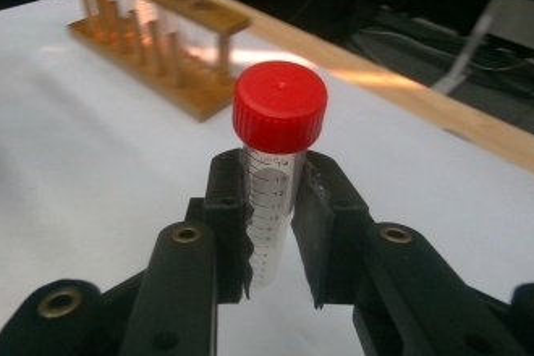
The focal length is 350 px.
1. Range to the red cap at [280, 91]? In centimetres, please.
Approximately 6.4 cm.
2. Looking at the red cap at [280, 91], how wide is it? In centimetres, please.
About 1.6 cm, judging by the image.
